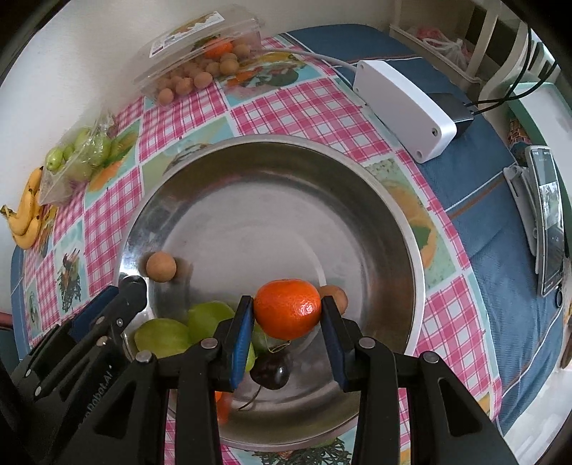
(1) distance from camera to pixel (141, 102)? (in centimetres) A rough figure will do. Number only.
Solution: 25
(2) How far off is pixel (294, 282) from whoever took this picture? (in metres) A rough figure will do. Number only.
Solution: 0.11
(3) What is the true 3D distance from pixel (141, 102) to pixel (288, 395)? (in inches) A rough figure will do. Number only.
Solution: 18
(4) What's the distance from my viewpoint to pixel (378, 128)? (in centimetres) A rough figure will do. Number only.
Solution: 18
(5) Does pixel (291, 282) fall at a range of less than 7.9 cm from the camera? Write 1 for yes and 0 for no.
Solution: 0
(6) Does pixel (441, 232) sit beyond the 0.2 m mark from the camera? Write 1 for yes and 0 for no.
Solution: 0
